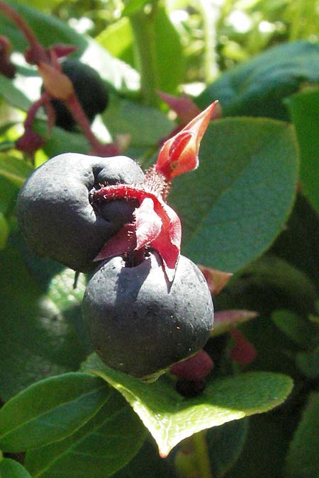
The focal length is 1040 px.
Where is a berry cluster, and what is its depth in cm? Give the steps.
Position in the image: (124, 251)
Opposite edges: (77, 154), (171, 364)
Size in pixels = √((171 − 77)² + (364 − 154)²) = 230 px
True size ≈ 1.6 cm
Depth = focal length × true size / size in pixels = 1040 × 1.6 / 230 = 7.2 cm
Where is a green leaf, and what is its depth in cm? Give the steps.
Position in the image: (197, 409)
Opposite edges: (89, 371), (285, 398)
Size in pixels = √((285 − 89)² + (398 − 371)²) = 198 px
True size ≈ 1.5 cm
Depth = focal length × true size / size in pixels = 1040 × 1.5 / 198 = 7.9 cm
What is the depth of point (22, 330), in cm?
10.0
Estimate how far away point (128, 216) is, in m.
0.08
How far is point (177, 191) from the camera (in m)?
0.10
